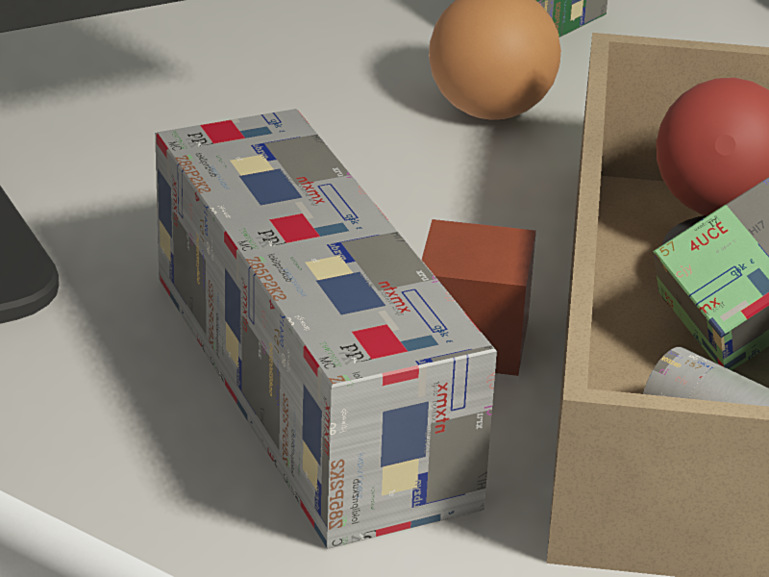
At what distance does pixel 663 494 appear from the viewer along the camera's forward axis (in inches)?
30.05

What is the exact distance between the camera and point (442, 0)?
1.197m

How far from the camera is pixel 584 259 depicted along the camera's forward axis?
2.710 feet

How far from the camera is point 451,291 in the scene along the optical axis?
871 mm

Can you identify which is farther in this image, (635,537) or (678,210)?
(678,210)

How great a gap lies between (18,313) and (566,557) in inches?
10.66

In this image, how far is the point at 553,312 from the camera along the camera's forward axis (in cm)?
93.0

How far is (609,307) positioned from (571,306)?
136 millimetres

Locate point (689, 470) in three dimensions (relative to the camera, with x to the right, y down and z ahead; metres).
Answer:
(0.109, 0.065, 0.756)

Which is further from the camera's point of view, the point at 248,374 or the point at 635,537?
the point at 248,374

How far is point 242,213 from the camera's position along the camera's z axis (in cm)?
84.5

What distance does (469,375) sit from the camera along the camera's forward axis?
2.531 ft

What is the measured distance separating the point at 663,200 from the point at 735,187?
87 millimetres

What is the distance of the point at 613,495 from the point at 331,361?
0.114 metres

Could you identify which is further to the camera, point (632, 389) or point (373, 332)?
point (632, 389)

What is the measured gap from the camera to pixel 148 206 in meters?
0.994

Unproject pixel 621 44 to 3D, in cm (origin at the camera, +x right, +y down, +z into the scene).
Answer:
(11.1, -11.4, 99.0)
